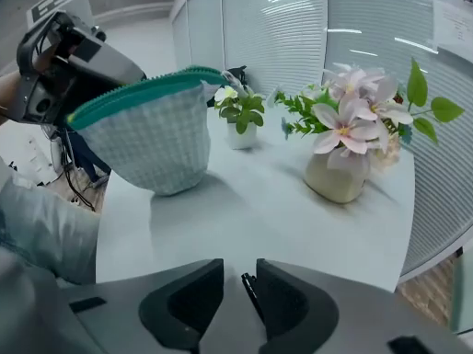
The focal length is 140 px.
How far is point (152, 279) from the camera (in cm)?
6.5
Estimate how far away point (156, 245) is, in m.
0.152
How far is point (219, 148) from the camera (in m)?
0.335
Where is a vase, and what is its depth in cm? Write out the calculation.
Pixel: (237, 141)
Edge pixels: (227, 136), (256, 136)
Span in pixels = 256 − 227 = 29 px
True span ≈ 6.5 cm
Distance from the camera = focal length × true span ÷ span in pixels = 140 × 6.5 ÷ 29 = 31.4 cm
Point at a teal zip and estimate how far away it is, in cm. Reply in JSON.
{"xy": [132, 95], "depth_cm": 7.9}
